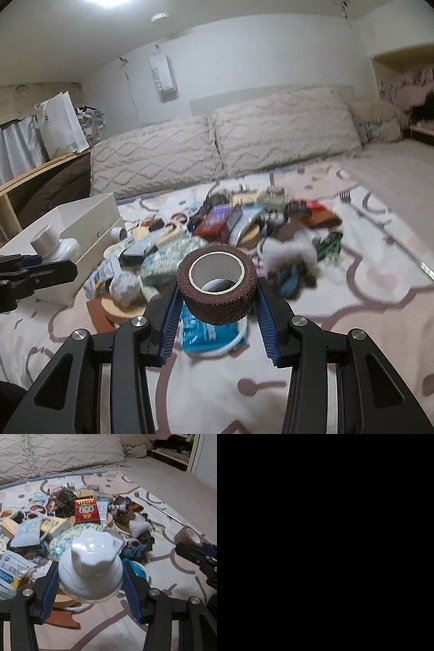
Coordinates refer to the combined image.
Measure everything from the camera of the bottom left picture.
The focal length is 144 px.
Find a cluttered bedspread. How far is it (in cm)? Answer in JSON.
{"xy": [173, 578], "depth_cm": 25.4}
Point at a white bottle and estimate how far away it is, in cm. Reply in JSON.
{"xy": [90, 566], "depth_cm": 8.1}
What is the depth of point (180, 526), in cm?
40.0
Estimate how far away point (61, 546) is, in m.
0.264
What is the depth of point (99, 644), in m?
0.161
